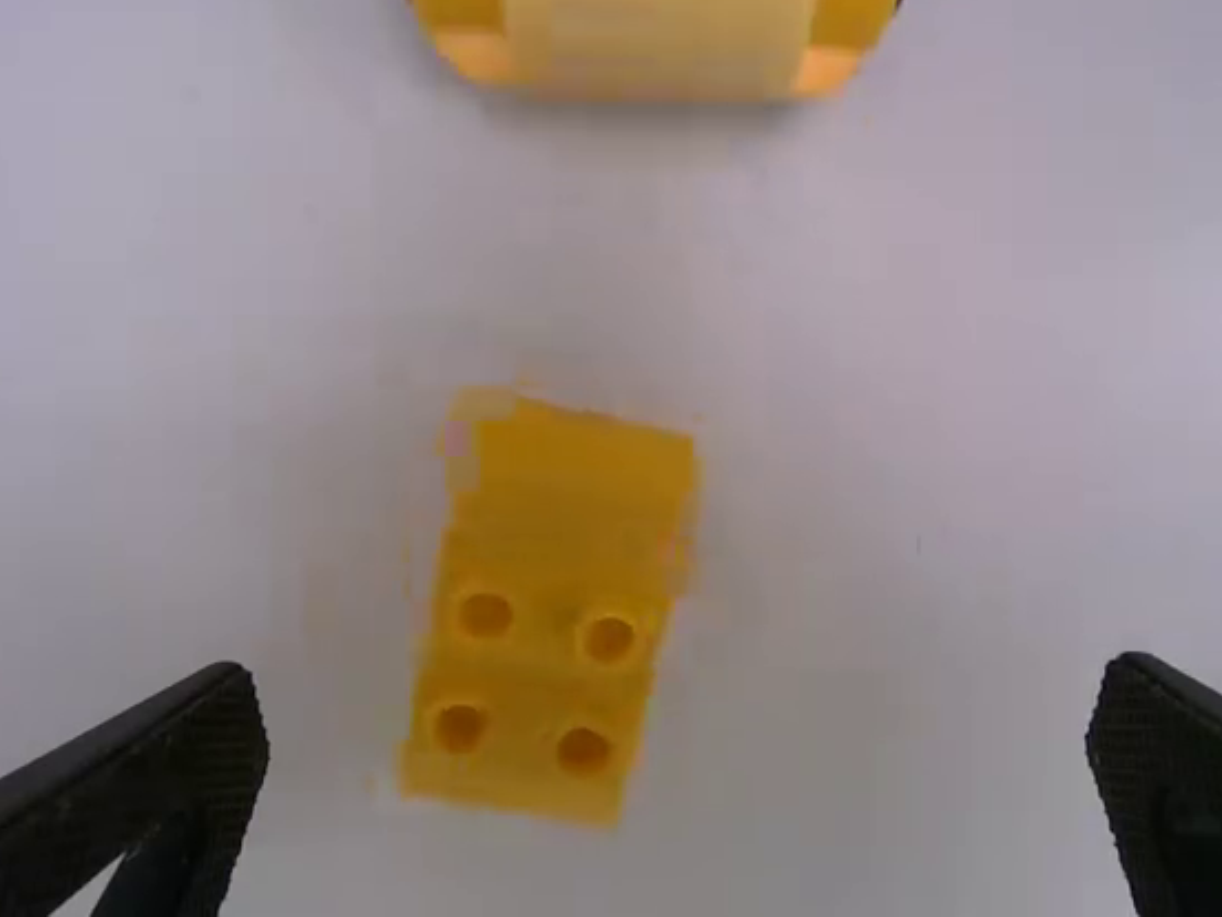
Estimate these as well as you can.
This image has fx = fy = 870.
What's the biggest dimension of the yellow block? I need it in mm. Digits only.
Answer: 55
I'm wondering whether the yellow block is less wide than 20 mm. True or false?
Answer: False
